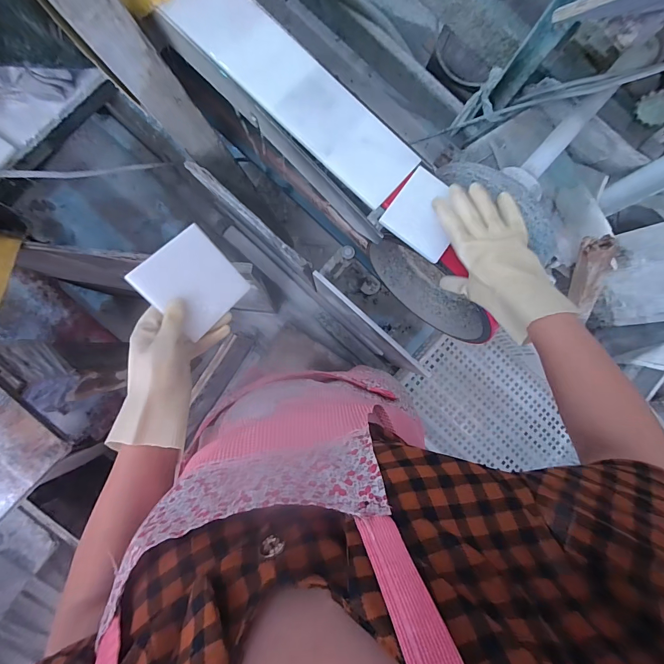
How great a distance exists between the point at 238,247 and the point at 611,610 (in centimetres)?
109.7

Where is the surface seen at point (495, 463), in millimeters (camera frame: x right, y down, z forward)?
(501, 403, 1086)

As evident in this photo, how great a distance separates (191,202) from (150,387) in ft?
2.97

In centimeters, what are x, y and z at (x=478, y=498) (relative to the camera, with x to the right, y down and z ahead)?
(8.8, 10.0, 21.3)

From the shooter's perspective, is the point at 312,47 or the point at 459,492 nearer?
the point at 459,492

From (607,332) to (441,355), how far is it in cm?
67.3

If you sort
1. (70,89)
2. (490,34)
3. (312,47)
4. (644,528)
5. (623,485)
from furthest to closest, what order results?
(312,47) → (490,34) → (70,89) → (623,485) → (644,528)

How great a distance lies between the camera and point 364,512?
0.19 m

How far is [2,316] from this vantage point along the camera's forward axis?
892 mm

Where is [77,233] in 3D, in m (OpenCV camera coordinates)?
(-0.902, -0.347, 1.253)

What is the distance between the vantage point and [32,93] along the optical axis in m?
0.53

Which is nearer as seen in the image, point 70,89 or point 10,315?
point 70,89

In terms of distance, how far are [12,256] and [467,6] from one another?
1131 millimetres

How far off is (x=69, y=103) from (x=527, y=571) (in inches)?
31.01

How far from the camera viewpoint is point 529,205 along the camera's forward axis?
1.768ft

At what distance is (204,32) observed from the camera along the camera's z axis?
496 mm

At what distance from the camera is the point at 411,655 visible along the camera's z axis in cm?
14.1

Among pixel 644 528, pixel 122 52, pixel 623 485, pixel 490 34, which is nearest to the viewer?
pixel 644 528

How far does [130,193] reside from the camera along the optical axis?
126.0 cm

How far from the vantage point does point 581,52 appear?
81.7cm

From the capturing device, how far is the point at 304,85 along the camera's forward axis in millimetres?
499

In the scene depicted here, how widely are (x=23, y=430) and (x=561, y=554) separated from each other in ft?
1.85

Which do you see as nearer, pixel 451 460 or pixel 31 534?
pixel 451 460
